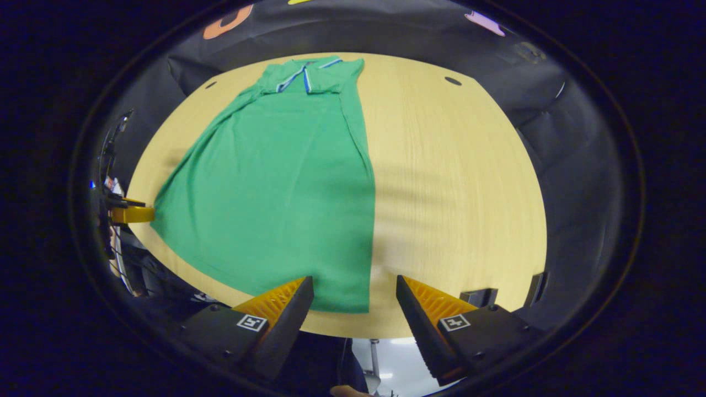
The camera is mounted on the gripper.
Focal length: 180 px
When you look at this picture and think about how far things are from the camera, which would you say is nearer, the surface at (477, 218) or the surface at (336, 89)?
=> the surface at (477, 218)
Which is the far one, the surface at (334, 94) or the surface at (301, 134)?
=> the surface at (334, 94)
At what distance from the camera does the surface at (332, 184) appear? Answer in centimetres.
=> 19.3 cm
distance from camera to the surface at (377, 216)? Answer in centimetres.
=> 18.4 cm
distance camera the surface at (435, 256)
Answer in centimetres.
=> 17.1 cm
